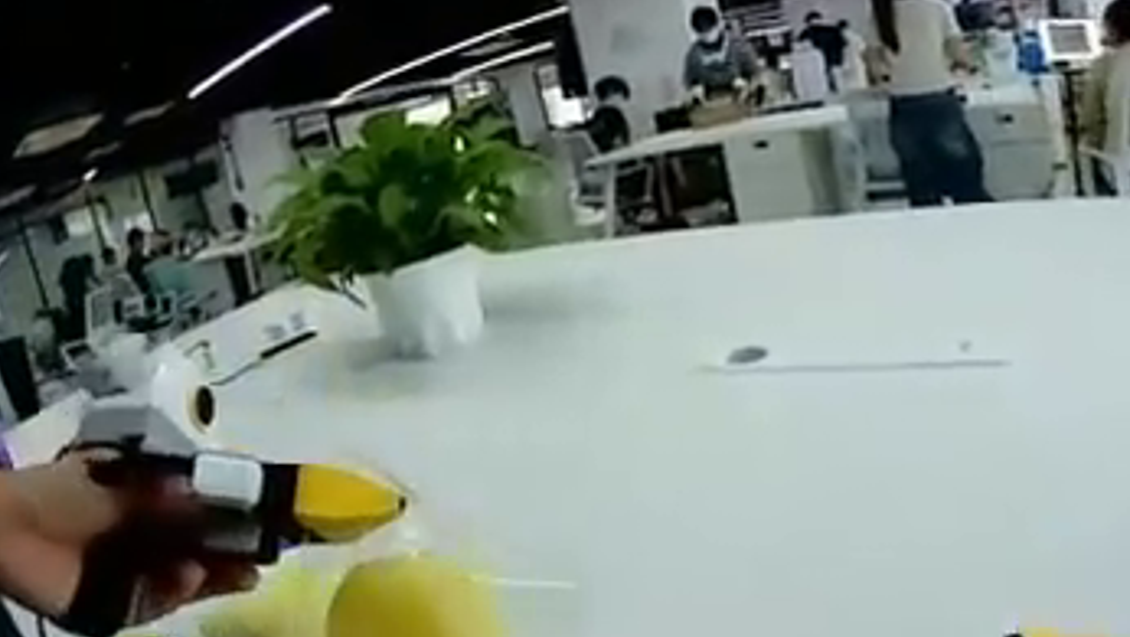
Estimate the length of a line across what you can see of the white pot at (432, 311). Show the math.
True span ≈ 14.2 cm
Edge pixels: (378, 323), (479, 293)
Apparent span = √((479 − 378)² + (323 − 293)²) = 105 px
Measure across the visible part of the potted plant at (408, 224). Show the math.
True span ≈ 28.5 cm
Edge pixels: (359, 291), (488, 118)
Apparent span = √((488 − 359)² + (291 − 118)²) = 216 px
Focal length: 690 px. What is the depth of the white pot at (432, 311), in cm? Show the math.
Depth = focal length × true span / apparent span = 690 × 14.2 / 105 = 93.3 cm
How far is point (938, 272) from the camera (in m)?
0.74
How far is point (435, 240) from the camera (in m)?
0.86
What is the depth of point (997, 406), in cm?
45.1
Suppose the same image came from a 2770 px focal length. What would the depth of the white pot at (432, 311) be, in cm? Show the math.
Depth = focal length × true span / apparent span = 2770 × 14.2 / 105 = 374.6 cm
